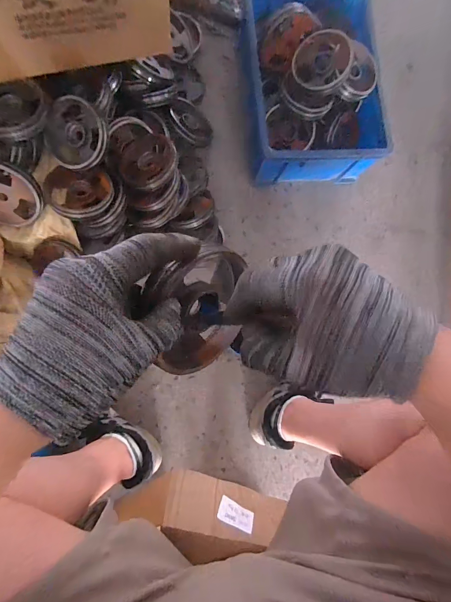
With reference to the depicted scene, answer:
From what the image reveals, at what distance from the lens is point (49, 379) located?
16.1 centimetres

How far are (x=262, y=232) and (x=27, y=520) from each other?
2.154 feet

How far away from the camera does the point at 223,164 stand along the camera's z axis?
785 millimetres

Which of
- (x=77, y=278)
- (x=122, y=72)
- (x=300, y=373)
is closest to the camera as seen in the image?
(x=77, y=278)

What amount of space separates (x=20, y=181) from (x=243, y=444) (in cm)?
69.3

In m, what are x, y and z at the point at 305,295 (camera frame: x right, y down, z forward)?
(0.045, -0.003, 0.176)

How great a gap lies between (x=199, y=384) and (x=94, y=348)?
562 millimetres

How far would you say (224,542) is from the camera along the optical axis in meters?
0.462

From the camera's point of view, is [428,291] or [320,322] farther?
[428,291]

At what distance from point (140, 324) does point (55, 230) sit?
524 mm

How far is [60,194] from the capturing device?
0.599 metres

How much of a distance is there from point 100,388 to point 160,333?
1.85 inches

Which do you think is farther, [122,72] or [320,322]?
[122,72]

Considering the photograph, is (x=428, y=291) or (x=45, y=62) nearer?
(x=45, y=62)

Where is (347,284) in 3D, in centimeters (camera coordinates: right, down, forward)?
(6.8, -0.9, 17.4)

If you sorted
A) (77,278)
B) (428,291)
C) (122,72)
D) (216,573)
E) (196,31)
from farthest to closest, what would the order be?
(428,291) > (196,31) > (122,72) > (216,573) > (77,278)

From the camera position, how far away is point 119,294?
0.181 metres

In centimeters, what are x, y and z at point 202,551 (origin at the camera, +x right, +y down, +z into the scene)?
(-3.3, 35.9, 44.8)

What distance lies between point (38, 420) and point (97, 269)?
0.083 m

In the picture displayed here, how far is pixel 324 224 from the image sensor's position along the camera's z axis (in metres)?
0.798

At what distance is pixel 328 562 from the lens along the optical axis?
348 millimetres

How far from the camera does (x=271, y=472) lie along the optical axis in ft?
2.344

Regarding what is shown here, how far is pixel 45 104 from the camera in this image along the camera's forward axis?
550 mm
